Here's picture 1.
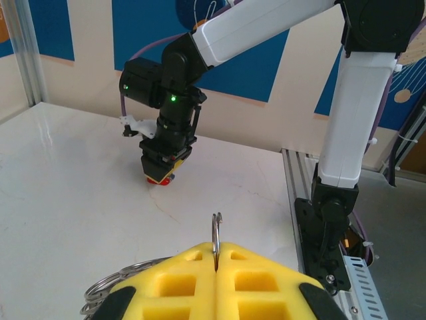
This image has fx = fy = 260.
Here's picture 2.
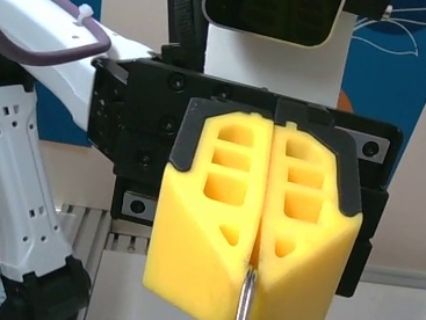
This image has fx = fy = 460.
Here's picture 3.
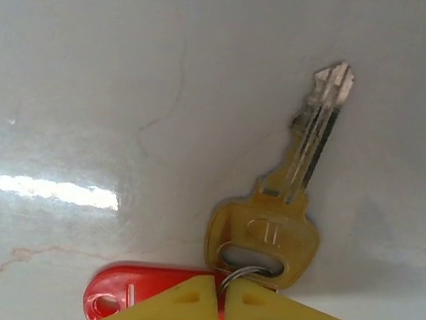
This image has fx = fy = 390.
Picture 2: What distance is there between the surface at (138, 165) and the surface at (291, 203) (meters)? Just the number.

0.072

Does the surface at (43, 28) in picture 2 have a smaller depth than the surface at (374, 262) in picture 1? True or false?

True.

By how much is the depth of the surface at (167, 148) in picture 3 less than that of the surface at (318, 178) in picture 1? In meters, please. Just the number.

0.334

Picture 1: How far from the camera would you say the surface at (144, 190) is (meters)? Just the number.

0.527

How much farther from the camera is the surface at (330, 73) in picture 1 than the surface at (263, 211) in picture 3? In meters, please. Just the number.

0.537

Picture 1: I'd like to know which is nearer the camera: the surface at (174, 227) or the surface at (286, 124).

surface at (174, 227)

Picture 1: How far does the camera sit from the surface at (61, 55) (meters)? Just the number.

0.696

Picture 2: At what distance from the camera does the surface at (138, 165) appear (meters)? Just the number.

0.167

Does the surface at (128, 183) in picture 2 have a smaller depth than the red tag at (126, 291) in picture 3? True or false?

False.

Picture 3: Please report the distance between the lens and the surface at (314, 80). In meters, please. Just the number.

0.076

